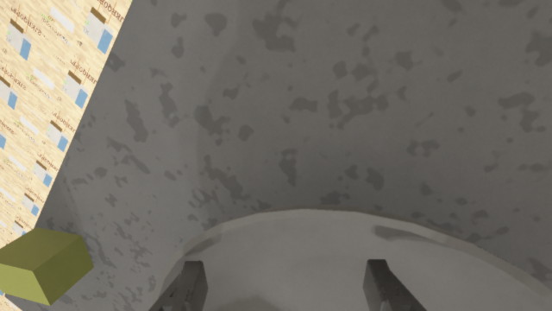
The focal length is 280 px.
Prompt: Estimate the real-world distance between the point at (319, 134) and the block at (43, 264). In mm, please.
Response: 190

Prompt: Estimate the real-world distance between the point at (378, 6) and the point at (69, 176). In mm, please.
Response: 196

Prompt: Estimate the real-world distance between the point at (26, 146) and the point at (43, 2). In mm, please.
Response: 796

